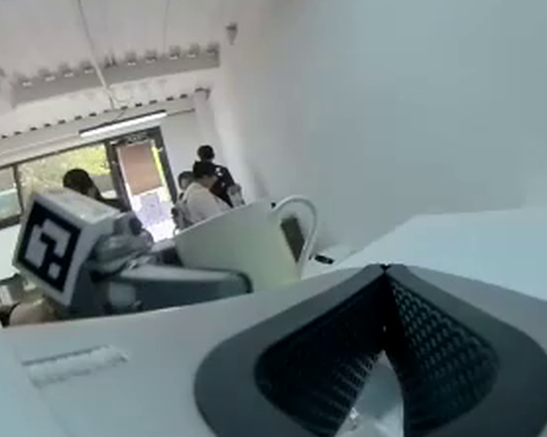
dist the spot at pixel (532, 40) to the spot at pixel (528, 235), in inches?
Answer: 31.1 in
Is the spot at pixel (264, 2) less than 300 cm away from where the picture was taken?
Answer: yep
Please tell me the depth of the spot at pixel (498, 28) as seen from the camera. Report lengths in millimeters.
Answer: 627 mm
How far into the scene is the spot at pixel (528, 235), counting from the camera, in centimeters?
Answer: 24.4 cm
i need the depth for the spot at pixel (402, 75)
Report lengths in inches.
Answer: 43.3 in
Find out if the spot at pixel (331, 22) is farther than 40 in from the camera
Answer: yep
